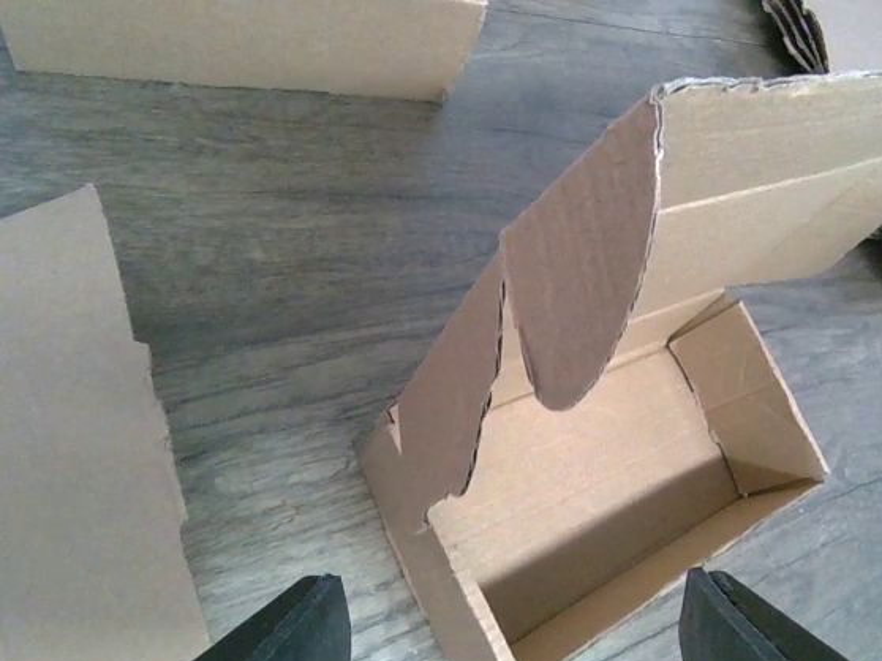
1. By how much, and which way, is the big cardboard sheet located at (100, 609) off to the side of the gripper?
11.7 cm to the left
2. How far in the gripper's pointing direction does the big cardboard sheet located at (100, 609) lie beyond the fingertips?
5.8 cm
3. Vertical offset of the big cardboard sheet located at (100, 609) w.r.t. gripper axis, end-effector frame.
5.8 cm down
